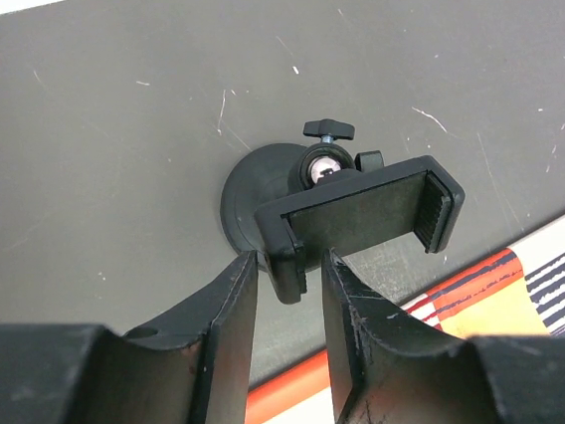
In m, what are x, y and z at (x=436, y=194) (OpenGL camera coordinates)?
(0.056, 0.006, -0.140)

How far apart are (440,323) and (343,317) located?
11.29 inches

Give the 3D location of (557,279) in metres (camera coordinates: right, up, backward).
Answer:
(0.257, -0.063, -0.357)

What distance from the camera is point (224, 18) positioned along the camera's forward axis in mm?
355

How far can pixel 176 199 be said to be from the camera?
0.327 meters

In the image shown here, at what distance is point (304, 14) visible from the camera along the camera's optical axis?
366 millimetres

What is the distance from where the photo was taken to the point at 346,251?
0.512ft

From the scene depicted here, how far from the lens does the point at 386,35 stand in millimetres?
375

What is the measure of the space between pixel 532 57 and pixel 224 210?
352mm

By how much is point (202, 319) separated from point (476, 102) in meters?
0.384

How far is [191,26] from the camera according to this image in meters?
0.350

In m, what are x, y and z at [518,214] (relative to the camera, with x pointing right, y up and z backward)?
(0.226, -0.002, -0.366)

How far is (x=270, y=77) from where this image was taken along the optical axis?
0.353m

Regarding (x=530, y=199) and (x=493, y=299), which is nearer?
(x=493, y=299)

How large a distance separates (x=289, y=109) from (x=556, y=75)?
0.931ft

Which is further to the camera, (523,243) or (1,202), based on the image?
(523,243)

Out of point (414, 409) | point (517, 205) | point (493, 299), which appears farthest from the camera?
point (517, 205)

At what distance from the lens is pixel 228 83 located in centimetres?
34.7

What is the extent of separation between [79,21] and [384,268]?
34.4 cm

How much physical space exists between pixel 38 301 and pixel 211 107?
0.210 m

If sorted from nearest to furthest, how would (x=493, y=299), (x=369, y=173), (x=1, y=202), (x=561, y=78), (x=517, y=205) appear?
1. (x=369, y=173)
2. (x=1, y=202)
3. (x=493, y=299)
4. (x=517, y=205)
5. (x=561, y=78)

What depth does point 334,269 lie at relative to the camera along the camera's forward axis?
120 mm
